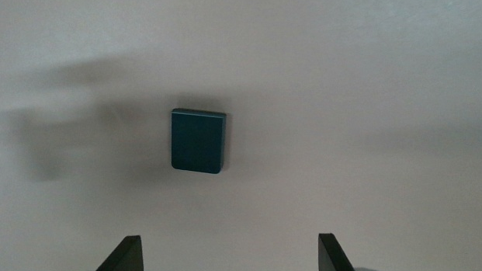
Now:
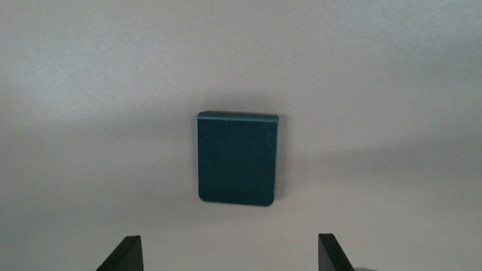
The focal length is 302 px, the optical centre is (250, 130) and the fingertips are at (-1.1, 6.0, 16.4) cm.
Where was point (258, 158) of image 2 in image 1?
[211, 141]
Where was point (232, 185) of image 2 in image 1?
[193, 159]
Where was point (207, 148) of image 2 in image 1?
[178, 134]
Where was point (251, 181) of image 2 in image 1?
[206, 156]
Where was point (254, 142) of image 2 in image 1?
[209, 131]
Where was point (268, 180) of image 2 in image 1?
[217, 156]
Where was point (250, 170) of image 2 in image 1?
[205, 149]
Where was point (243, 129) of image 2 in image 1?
[202, 122]
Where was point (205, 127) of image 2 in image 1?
[177, 119]
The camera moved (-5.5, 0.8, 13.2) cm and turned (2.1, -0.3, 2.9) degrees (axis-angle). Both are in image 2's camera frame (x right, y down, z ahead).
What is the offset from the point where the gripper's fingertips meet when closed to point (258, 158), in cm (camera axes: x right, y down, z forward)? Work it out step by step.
Same point in image 1: (211, 141)
Lens distortion: small
Corrected for the turn = (211, 141) rotated by (-2.1, 0.3, -2.9) degrees = (213, 154)
Disparity in x = 213 − 258 = -45 px
Pixels from centre = 213 − 250 = -37 px
Depth = (focal length × move right − pixels from centre × move ahead) ÷ disparity = (302 × (-5.5) − (-37) × 13.2) ÷ (-45) = (-1661 − (-488.4)) ÷ (-45) = -1172.6 ÷ (-45) = 26.1 cm
Right of the camera = (x − centre x) × depth ÷ focal length = (258 − 250) × 26.1 ÷ 302 = 0.7 cm
Down from the camera = (y − centre y) × depth ÷ focal length = (158 − 130) × 26.1 ÷ 302 = 2.4 cm
Offset = (right, down, depth) − fingertips = (0.7, 2.4, 26.1) − (-1.1, 6.0, 16.4) = (1.8, -3.6, 9.7) cm
Would the fingertips close on that exact spot? no
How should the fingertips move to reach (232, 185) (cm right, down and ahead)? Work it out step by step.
Same point in image 1: (193, 159)
Lens distortion: small
Corrected for the turn = (193, 159) rotated by (-2.1, 0.3, -2.9) degrees = (196, 173)
Disparity in x = 196 − 232 = -36 px
Pixels from centre = 196 − 250 = -54 px
Depth = (focal length × move right − pixels from centre × move ahead) ÷ disparity = (302 × (-5.5) − (-54) × 13.2) ÷ (-36) = (-1661 − (-712.8)) ÷ (-36) = -948.2 ÷ (-36) = 26.3 cm
Right of the camera = (x − centre x) × depth ÷ focal length = (232 − 250) × 26.3 ÷ 302 = -1.6 cm
Down from the camera = (y − centre y) × depth ÷ focal length = (185 − 130) × 26.3 ÷ 302 = 4.8 cm
Offset = (right, down, depth) − fingertips = (-1.6, 4.8, 26.3) − (-1.1, 6.0, 16.4) = (-0.5, -1.2, 9.9) cm
Would the fingertips close on that exact spot? no
